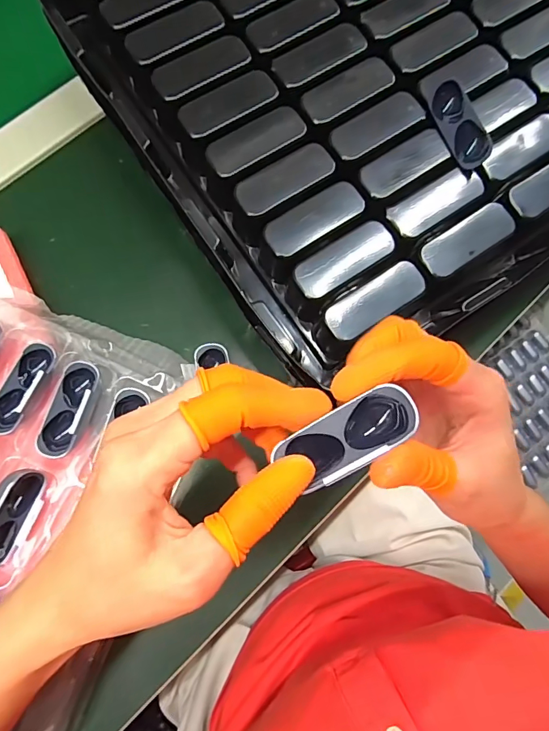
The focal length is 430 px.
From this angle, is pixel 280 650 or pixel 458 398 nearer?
pixel 458 398

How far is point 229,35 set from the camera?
28.6cm

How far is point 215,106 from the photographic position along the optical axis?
10.85 inches

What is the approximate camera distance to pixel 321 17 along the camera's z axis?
293mm

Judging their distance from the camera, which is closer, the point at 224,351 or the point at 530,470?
the point at 224,351

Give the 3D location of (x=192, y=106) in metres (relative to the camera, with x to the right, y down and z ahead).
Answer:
(-0.050, -0.161, 0.274)

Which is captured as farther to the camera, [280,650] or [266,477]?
[280,650]

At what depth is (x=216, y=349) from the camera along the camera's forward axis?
305 millimetres

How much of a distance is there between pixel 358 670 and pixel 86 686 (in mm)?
168

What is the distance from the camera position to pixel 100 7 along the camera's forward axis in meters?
0.28

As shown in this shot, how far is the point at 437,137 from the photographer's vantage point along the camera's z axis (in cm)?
27.6

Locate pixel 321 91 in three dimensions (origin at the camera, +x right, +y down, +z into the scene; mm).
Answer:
(30, -176, 283)

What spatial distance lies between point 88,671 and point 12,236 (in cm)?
30.0

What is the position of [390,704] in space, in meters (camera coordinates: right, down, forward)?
(0.060, 0.177, 0.219)

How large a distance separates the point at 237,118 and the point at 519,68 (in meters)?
0.19

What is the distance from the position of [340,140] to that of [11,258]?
0.24 m

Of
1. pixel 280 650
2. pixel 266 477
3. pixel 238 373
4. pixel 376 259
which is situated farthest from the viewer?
pixel 280 650

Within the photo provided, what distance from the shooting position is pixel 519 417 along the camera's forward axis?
92.2 cm

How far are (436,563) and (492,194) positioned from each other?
13.86 inches

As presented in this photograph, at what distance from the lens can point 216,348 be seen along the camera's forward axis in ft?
1.00

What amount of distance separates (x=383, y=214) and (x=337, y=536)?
1.196 feet

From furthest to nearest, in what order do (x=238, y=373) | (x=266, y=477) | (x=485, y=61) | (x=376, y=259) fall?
1. (x=485, y=61)
2. (x=376, y=259)
3. (x=238, y=373)
4. (x=266, y=477)

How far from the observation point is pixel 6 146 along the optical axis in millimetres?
340
